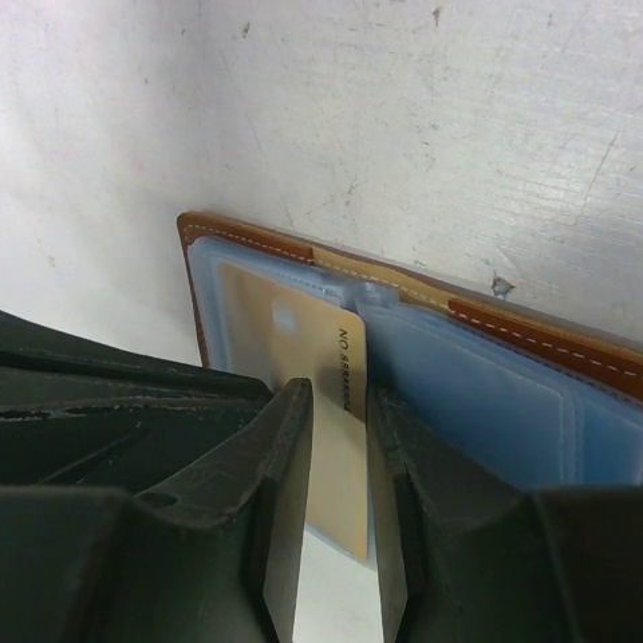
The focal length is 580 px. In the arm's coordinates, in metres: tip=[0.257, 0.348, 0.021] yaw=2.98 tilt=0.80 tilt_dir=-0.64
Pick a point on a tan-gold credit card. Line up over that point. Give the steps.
Tan-gold credit card: at (298, 338)
Going straight down, the gripper lands at: (343, 388)
Error right in the picture ≈ -0.016 m
Error up in the picture ≈ 0.007 m
Picture right, in the arm's axes = (cos(yaw), sin(yaw)) = (cos(2.98), sin(2.98)) = (-0.987, 0.161)
Picture up, in the arm's axes = (-sin(yaw), cos(yaw)) = (-0.161, -0.987)
Move = error right × picture right + error up × picture up = -0.016 × (-0.987, 0.161) + 0.007 × (-0.161, -0.987) = (0.015, -0.009) m
New position = tip + move = (0.257, 0.348) + (0.015, -0.009) = (0.272, 0.339) m
Distance to move = √(0.015² + (-0.009)²) = 0.017 m
Lined up before moving (within 0.02 m)? 0.017 < 0.02, so yes
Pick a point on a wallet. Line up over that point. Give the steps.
Wallet: at (569, 409)
Going straight down, the gripper lands at: (343, 388)
Error right in the picture ≈ 0.056 m
Error up in the picture ≈ 0.023 m (measured in the arm's xy plane; from this camera angle, the point appears below the landing spot)
Picture right, in the arm's axes = (cos(yaw), sin(yaw)) = (cos(2.98), sin(2.98)) = (-0.987, 0.161)
Picture up, in the arm's axes = (-sin(yaw), cos(yaw)) = (-0.161, -0.987)
Move = error right × picture right + error up × picture up = 0.056 × (-0.987, 0.161) + 0.023 × (-0.161, -0.987) = (-0.059, -0.014) m
New position = tip + move = (0.257, 0.348) + (-0.059, -0.014) = (0.198, 0.334) m
Distance to move = √((-0.059)² + (-0.014)²) = 0.061 m
Lined up before moving (within 0.02 m)? 0.061 ≥ 0.02, so no
